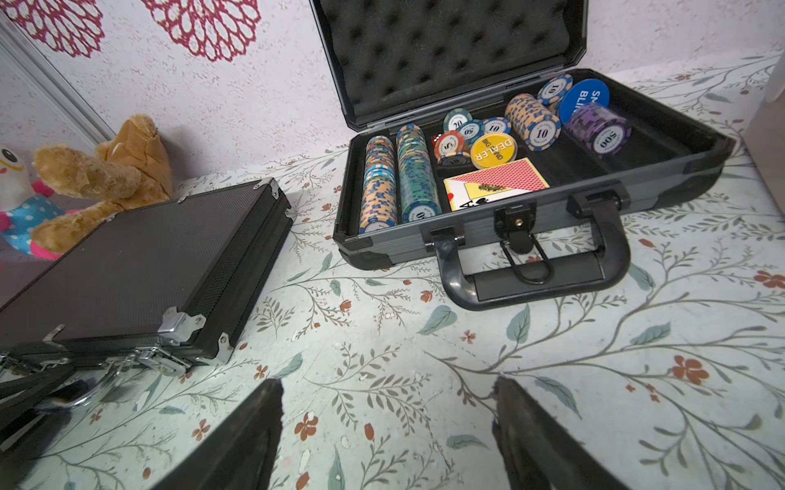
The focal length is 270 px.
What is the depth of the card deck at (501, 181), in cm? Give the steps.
Real span: about 9.1 cm
Opposite edges: (448, 195), (538, 172)
Apparent span = sqrt((538 - 448)^2 + (195 - 172)^2) = 93 px
Depth = focal length * real span / apparent span = 270 * 9.1 / 93 = 26.4 cm
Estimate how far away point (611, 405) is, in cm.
16.0
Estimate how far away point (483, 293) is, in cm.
21.1
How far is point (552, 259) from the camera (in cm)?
21.0
